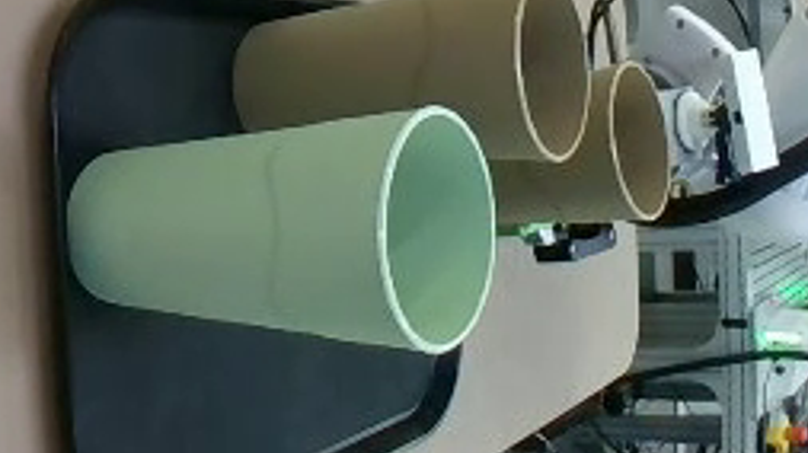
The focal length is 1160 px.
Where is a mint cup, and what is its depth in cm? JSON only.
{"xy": [346, 231], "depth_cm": 37.7}
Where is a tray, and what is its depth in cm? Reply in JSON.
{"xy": [205, 422], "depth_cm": 53.3}
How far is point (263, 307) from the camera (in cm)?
41.3
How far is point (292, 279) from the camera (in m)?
0.396
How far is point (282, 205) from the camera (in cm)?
39.7
